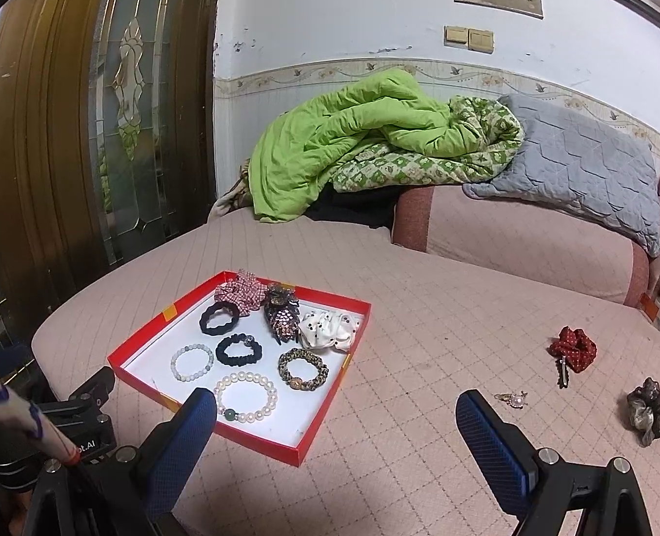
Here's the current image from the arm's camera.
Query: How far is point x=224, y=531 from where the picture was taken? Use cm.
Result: 15.5 centimeters
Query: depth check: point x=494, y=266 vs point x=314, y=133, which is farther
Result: point x=314, y=133
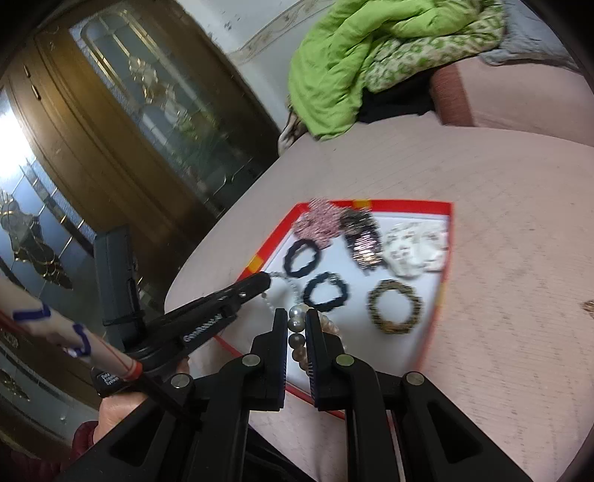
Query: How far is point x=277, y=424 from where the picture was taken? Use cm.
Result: 18.0 centimeters
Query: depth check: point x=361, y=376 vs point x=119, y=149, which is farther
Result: point x=119, y=149
